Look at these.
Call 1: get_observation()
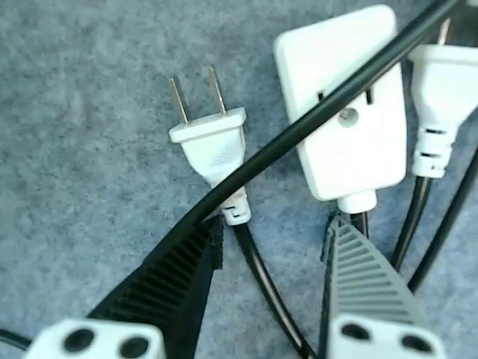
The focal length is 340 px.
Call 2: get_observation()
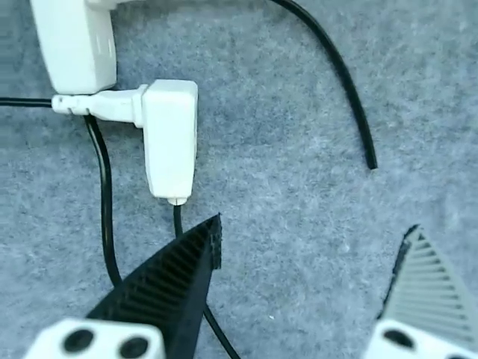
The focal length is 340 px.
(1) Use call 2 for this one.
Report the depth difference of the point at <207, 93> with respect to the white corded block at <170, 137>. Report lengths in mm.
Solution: 22 mm
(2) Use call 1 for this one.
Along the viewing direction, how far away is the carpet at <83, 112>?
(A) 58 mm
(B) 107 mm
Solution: (B) 107 mm
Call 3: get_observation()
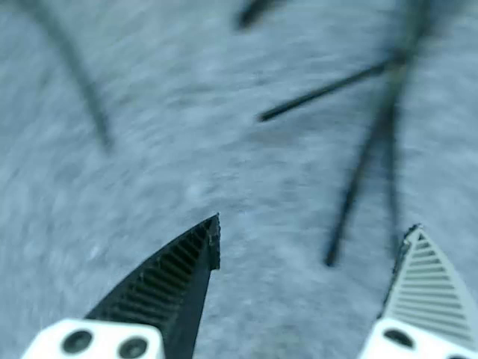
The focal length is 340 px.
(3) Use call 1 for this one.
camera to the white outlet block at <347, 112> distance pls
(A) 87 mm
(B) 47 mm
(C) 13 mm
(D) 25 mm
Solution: (A) 87 mm
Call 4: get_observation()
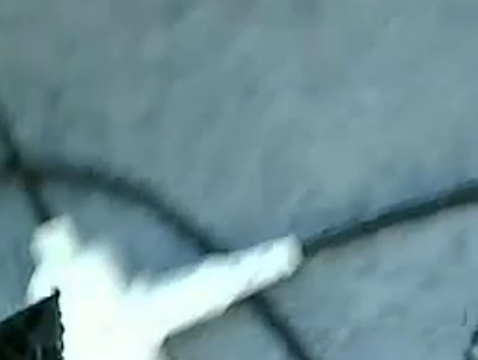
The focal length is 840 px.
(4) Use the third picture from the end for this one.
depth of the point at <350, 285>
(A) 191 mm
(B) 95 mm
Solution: (A) 191 mm
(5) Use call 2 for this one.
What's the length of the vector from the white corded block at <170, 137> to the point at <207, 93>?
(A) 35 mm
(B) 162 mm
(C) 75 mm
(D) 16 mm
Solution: (A) 35 mm
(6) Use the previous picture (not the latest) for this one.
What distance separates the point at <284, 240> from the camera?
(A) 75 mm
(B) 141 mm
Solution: (B) 141 mm
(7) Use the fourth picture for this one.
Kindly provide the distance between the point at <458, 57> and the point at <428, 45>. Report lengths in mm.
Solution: 6 mm
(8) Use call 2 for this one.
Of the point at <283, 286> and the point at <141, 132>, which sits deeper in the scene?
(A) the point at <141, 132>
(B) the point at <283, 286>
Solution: (B) the point at <283, 286>
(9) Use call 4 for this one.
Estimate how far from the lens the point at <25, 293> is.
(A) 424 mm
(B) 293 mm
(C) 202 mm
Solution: (C) 202 mm
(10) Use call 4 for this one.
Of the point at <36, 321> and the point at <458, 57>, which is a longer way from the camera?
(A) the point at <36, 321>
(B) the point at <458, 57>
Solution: (B) the point at <458, 57>
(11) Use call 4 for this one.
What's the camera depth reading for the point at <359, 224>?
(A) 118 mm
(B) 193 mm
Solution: (B) 193 mm
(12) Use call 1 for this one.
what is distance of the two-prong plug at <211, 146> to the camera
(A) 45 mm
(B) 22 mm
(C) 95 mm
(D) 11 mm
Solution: (C) 95 mm
